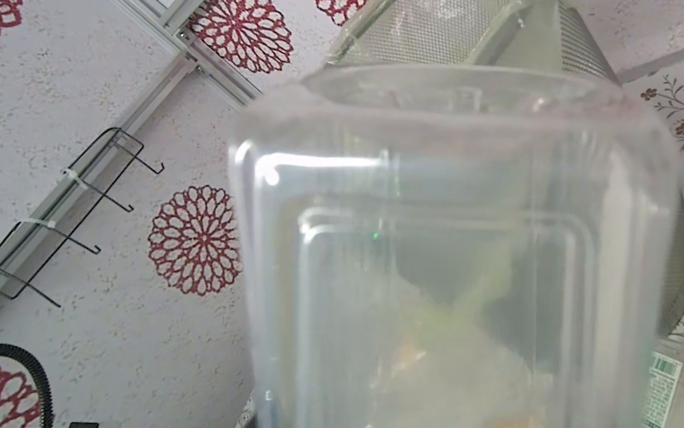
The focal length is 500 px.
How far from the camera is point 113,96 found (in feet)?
2.827

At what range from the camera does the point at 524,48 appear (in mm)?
238

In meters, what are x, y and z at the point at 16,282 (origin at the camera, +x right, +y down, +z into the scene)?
(-0.399, 0.070, 0.751)

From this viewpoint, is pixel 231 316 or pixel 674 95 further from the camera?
pixel 231 316

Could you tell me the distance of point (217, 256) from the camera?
0.929m

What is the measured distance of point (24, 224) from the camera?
0.762 m

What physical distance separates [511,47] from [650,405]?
0.229 m

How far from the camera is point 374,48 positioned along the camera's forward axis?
0.458 m

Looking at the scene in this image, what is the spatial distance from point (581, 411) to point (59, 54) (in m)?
0.918

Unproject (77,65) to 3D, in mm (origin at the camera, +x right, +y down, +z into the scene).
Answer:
(-393, -221, 839)

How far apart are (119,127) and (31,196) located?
5.42 inches

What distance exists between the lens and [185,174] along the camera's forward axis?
0.915 meters

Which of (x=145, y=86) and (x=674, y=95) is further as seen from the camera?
(x=145, y=86)

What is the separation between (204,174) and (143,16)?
0.871 feet

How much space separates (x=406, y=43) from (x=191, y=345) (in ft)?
2.020

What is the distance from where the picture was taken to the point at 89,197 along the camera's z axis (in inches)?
31.94

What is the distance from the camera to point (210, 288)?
3.007 feet

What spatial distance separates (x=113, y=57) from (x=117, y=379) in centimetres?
45.5

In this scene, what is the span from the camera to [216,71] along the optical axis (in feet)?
3.079

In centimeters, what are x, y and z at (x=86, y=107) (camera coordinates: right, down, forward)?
(-37.6, -16.1, 83.9)
